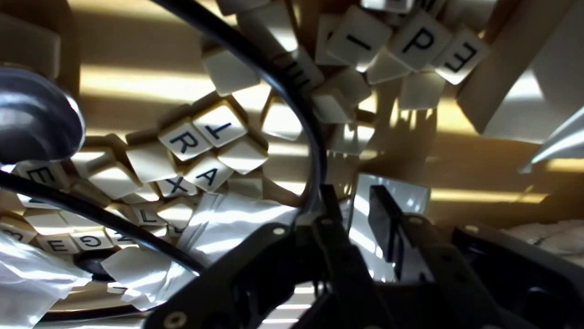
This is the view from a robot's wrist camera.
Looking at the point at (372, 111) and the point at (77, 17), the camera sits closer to the point at (77, 17).
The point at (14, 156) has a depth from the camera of 6 in.
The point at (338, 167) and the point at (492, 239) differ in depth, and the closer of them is the point at (492, 239).
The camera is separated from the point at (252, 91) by 6 in.
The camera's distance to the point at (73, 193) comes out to 7 in.
